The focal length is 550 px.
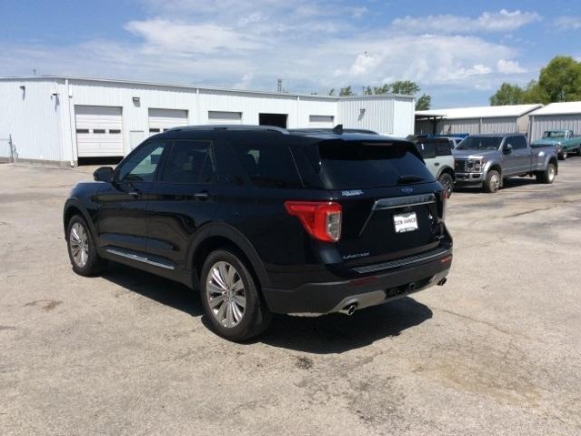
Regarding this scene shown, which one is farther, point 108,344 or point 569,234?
point 569,234

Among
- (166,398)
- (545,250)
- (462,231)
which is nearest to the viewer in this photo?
(166,398)

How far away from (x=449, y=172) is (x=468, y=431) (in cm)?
1356

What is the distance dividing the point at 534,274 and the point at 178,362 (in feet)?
15.7

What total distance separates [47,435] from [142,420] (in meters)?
0.54

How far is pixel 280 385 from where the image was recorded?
3.85 meters

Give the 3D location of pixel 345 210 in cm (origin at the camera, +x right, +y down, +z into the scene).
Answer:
(40, -5, 405)

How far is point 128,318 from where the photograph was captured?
5.27m

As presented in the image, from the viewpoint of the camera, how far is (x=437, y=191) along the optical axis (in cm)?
488

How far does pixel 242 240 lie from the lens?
4371 mm

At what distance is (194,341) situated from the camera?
4.66 meters

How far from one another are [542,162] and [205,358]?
59.3 feet

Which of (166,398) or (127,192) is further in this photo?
(127,192)

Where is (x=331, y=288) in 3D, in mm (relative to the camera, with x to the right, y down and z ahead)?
(297, 515, 3983)

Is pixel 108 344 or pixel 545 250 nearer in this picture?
pixel 108 344

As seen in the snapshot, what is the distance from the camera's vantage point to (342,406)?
140 inches

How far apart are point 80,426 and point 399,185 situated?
2.92 meters

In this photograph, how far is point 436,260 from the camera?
472 centimetres

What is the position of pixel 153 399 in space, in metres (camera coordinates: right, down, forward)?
(-0.91, 1.20, 3.65)

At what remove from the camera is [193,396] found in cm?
369

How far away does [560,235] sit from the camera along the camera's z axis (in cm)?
964

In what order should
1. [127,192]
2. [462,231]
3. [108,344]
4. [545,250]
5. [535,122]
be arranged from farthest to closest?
1. [535,122]
2. [462,231]
3. [545,250]
4. [127,192]
5. [108,344]

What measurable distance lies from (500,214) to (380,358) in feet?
29.2
